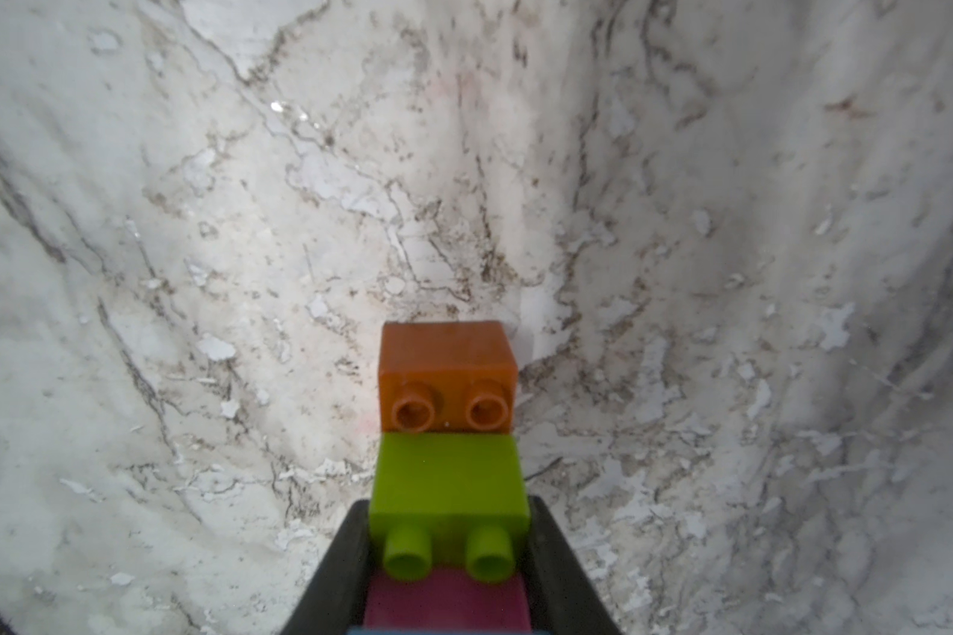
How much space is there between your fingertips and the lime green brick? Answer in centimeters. 2.6 centimeters
